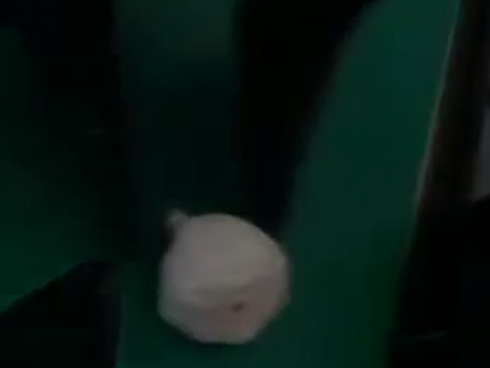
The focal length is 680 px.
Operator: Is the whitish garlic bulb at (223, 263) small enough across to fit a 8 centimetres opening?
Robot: Yep.
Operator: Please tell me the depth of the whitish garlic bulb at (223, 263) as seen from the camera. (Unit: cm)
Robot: 17.9 centimetres.
